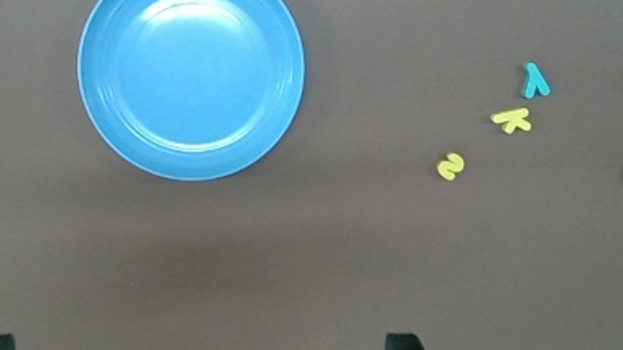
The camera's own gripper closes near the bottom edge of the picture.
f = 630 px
The gripper needs to line up with the blue plate at x=192, y=68; what side-to-side move does that take? A rough figure will do. Reply in plain English.
The horizontal offset in the image from the tool tip to the blue plate at x=192, y=68 is 3 cm left.
Teleop check — nudging the hand 90 cm forward, would it still be short of the blue plate at x=192, y=68?
No
